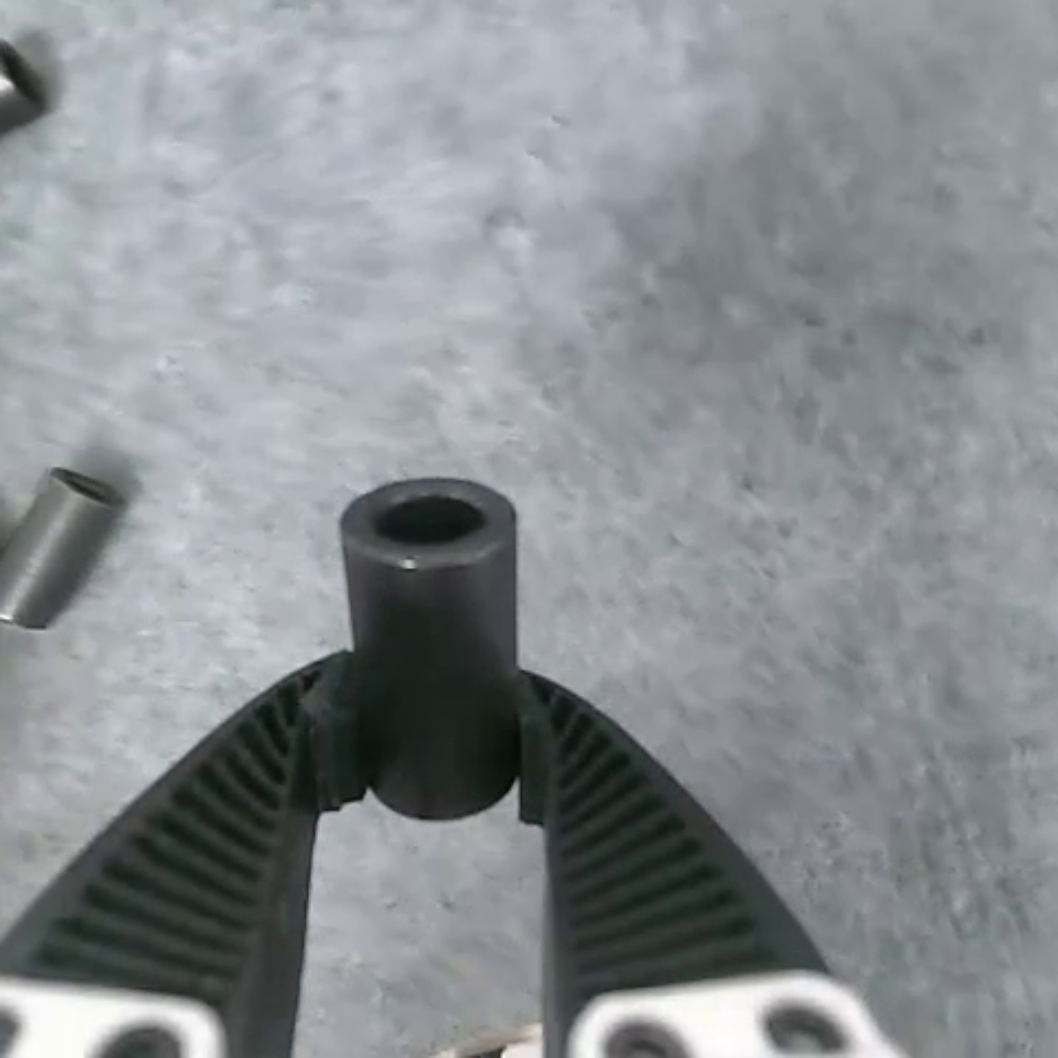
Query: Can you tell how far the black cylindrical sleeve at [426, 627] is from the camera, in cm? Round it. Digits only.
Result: 11
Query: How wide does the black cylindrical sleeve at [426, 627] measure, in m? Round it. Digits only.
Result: 0.02
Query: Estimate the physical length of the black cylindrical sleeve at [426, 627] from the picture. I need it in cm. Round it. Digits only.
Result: 4
